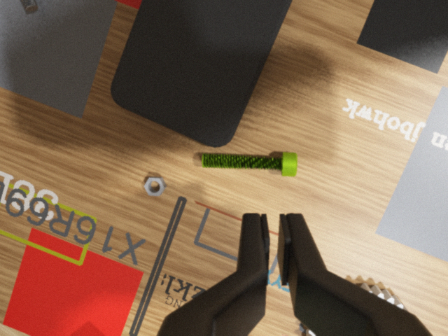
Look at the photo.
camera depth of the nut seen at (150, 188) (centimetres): 19.1
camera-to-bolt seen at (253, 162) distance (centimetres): 17.7
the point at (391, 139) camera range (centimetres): 17.5
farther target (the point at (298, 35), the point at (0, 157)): point at (0, 157)
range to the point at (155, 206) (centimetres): 19.5
